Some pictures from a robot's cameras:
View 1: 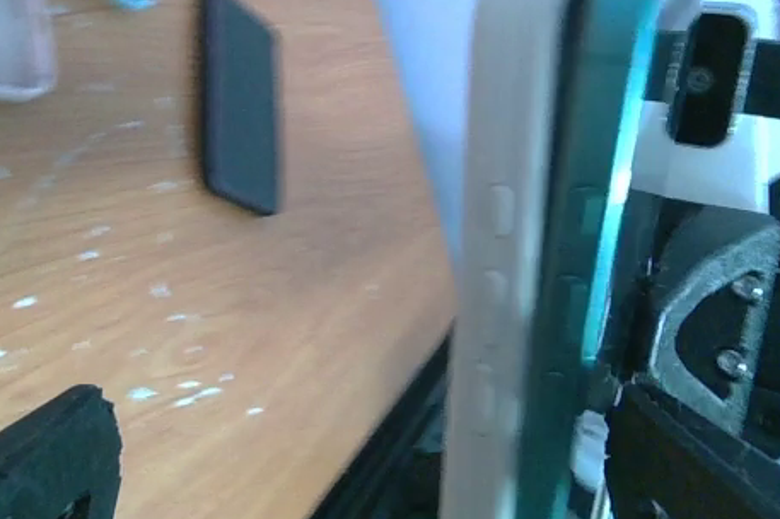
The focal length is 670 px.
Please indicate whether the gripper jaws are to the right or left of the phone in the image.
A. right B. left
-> A. right
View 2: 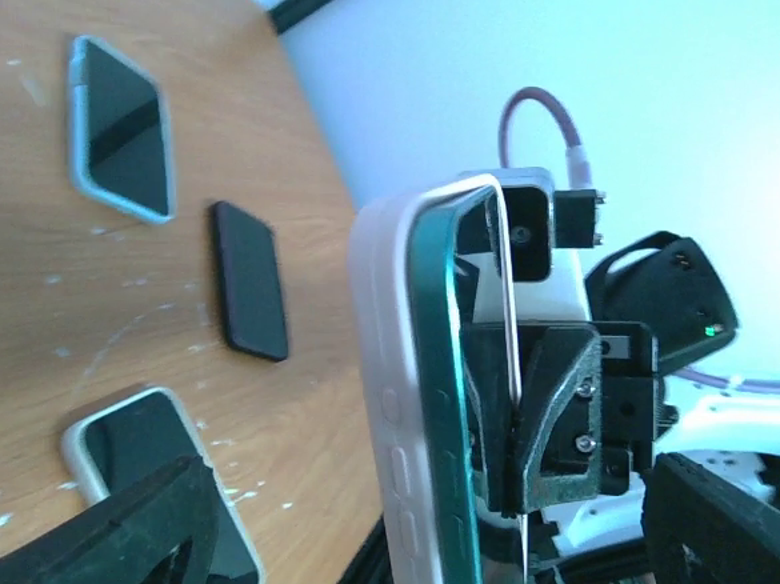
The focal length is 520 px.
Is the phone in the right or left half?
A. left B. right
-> A. left
